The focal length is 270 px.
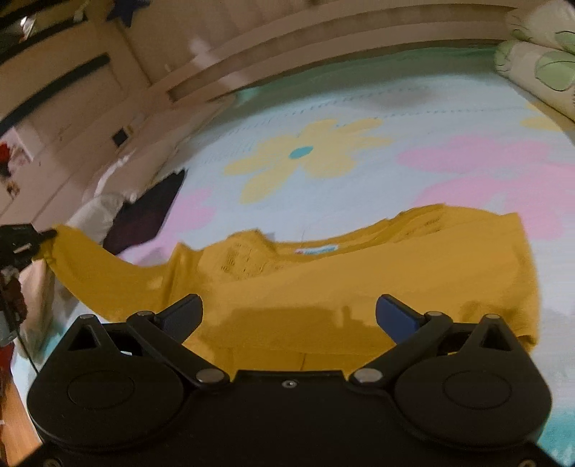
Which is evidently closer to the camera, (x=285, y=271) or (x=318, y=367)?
(x=318, y=367)

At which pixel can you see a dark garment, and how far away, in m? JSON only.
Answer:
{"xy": [147, 212], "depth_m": 0.558}

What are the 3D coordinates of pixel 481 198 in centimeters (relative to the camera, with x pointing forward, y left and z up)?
(25.3, -22.0, 4.6)

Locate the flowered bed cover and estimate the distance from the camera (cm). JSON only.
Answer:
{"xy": [323, 162], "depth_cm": 43.1}

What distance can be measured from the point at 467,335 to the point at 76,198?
108.5 centimetres

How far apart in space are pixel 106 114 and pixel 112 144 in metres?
0.140

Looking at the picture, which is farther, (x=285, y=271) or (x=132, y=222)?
(x=132, y=222)

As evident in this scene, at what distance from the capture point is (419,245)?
0.240 m

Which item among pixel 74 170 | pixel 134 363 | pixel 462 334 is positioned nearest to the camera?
pixel 134 363

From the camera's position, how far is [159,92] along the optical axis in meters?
1.008

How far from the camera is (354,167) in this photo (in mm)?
388

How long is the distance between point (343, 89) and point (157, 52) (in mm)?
893

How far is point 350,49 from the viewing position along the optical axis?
75.5 cm

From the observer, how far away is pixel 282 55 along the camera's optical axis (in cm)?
82.6

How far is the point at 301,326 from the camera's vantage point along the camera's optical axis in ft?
0.786

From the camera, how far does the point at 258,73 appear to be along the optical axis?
35.22 inches

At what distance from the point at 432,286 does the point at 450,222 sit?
7.5 centimetres

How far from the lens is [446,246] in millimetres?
224

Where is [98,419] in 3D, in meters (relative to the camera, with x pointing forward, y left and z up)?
(0.034, 0.039, -0.037)
